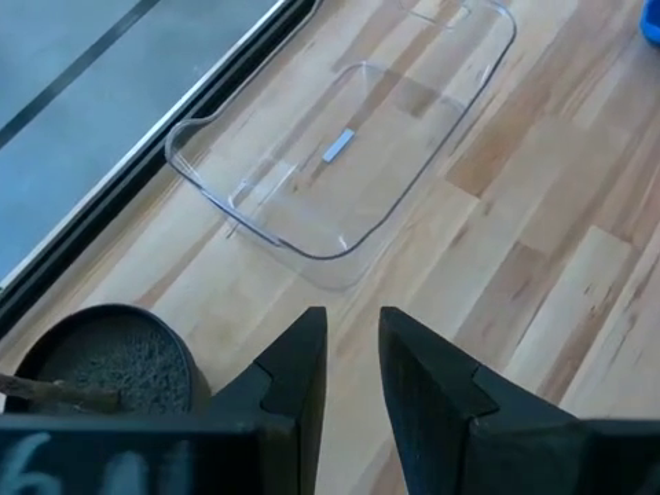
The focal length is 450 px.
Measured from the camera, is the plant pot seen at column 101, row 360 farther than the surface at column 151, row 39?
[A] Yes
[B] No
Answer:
[B] No
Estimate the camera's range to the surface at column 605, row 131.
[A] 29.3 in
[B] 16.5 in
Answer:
[B] 16.5 in
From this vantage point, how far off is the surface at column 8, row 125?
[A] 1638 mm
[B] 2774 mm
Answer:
[A] 1638 mm
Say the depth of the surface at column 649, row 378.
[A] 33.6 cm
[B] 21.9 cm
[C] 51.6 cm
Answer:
[A] 33.6 cm
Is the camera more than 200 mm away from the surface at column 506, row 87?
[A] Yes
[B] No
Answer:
[A] Yes
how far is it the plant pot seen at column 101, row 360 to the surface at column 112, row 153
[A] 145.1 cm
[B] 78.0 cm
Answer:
[A] 145.1 cm
